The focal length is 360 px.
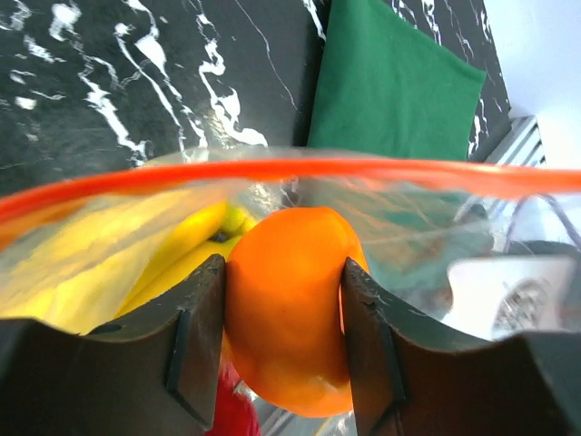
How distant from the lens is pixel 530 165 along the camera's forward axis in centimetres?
54.8

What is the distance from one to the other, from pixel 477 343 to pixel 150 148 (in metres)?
0.22

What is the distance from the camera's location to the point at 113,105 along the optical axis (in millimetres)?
217

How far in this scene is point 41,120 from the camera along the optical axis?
0.644ft

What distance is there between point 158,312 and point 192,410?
27 mm

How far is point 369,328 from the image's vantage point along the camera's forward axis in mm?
92

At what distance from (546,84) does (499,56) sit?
0.09 meters

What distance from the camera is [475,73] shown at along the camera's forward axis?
397mm

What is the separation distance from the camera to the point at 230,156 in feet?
0.86

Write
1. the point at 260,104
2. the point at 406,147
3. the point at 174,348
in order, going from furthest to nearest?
the point at 406,147 → the point at 260,104 → the point at 174,348

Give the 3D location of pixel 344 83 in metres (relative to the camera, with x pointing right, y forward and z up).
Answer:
(0.043, 0.287, 0.113)

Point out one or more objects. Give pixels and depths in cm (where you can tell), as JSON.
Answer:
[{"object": "orange", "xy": [289, 263], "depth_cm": 12.9}, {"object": "bananas", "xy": [177, 250]}]

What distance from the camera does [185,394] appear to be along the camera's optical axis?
0.08 metres

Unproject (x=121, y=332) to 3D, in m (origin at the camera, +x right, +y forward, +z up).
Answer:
(-0.035, 0.072, -0.023)

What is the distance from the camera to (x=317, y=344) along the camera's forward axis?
122mm

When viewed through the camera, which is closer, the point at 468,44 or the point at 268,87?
the point at 268,87

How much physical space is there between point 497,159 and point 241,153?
394mm
